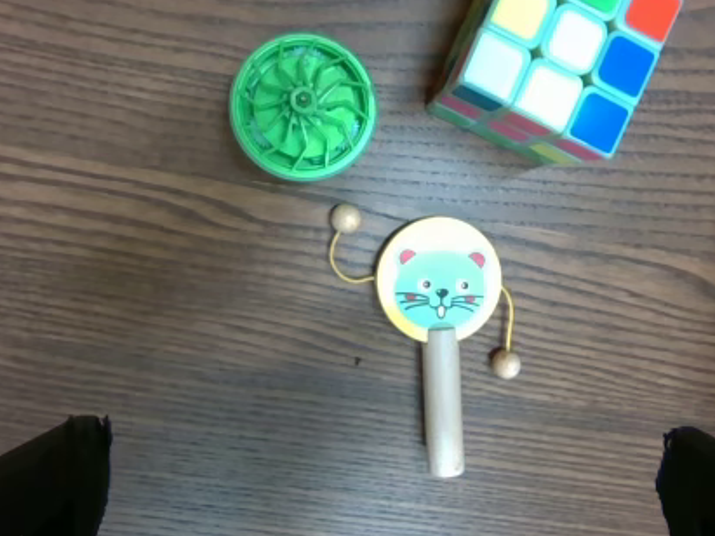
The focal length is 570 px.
[request] How far across, left or right, is the cube at pixel (569, 20) from the jaws? Tell me briefly.
[reply] From here, 0.056 m to the right.
[request] right of the claw: the yellow disc at pixel (439, 277)?
[reply] yep
[request] Should the hand be moved left or right to match up with the green toy at pixel (303, 107)? Tell me briefly.
[reply] Left, no doubt.
[request] Which one, up or down in the camera frame, makes the tool point straight at the green toy at pixel (303, 107)? Tell me briefly.
[reply] Looks like up.
[request] tcp to the green toy at pixel (303, 107) along the approach axis, how far
Tell me briefly.
[reply] About 0.128 m along the axis.
